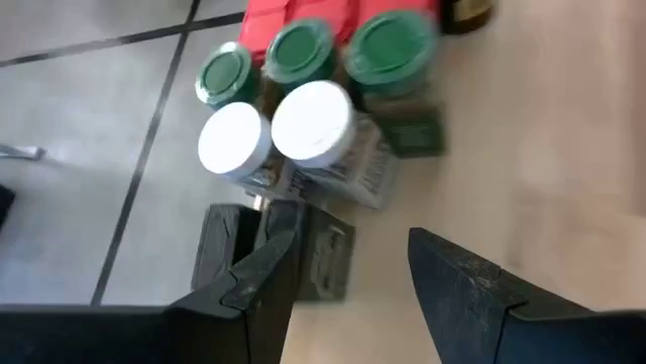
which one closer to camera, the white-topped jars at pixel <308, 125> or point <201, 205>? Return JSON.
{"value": "white-topped jars at pixel <308, 125>"}
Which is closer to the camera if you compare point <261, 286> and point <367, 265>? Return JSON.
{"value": "point <261, 286>"}
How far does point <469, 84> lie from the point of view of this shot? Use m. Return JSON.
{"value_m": 0.238}
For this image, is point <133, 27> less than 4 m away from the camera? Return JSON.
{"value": true}
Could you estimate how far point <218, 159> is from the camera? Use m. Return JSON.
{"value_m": 0.173}
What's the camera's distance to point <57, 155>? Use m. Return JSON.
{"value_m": 1.881}
